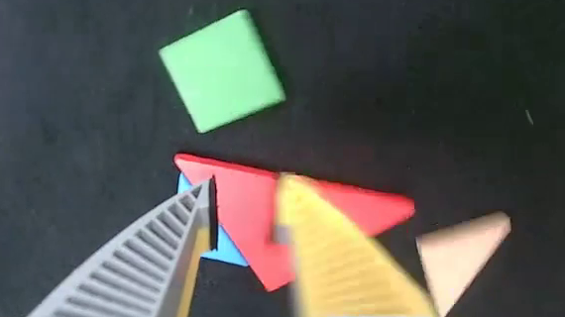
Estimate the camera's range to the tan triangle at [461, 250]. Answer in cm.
18.3 cm

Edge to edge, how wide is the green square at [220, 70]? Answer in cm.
3.7 cm

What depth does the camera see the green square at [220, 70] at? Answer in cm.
16.8 cm

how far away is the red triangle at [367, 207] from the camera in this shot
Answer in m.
0.177 m

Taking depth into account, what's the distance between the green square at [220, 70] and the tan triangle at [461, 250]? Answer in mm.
121 mm

